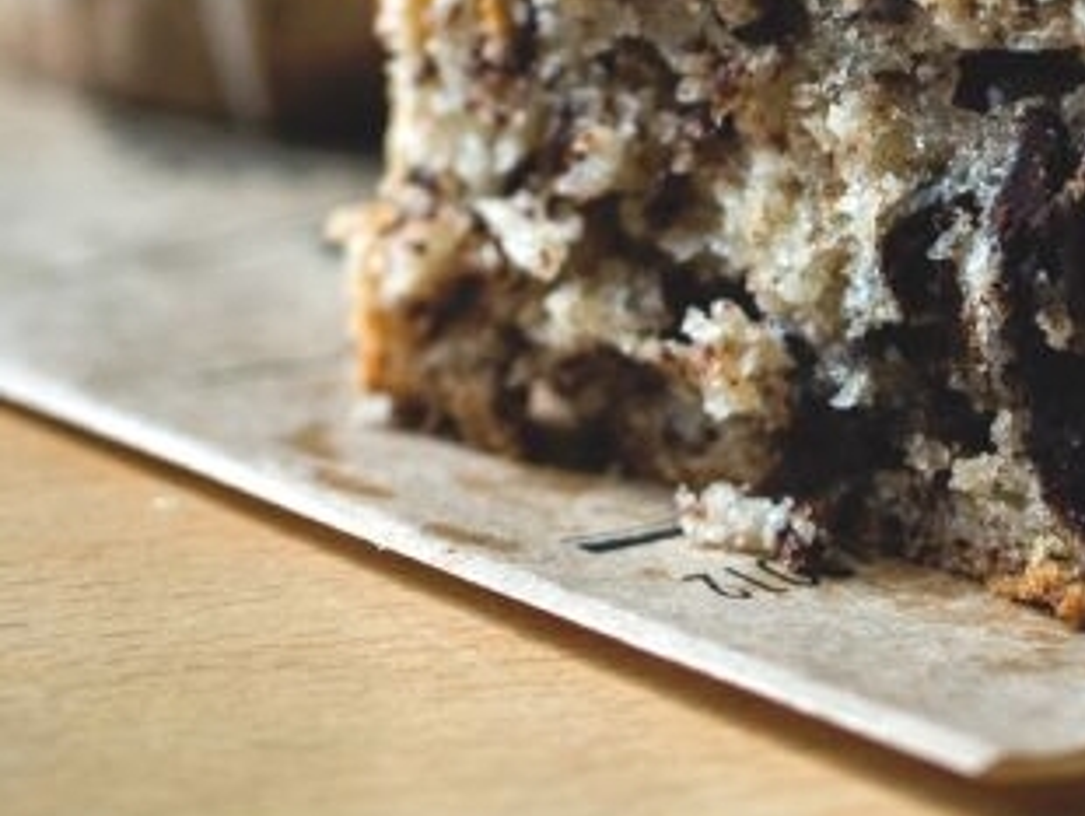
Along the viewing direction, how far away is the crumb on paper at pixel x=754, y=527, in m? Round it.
Around 0.34 m.
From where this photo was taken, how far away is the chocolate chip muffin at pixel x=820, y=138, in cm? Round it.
Maybe 33 cm.
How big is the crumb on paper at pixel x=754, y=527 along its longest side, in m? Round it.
I'd say 0.01 m.
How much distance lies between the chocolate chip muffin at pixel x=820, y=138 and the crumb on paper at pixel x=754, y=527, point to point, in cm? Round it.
Around 3 cm, point to point.
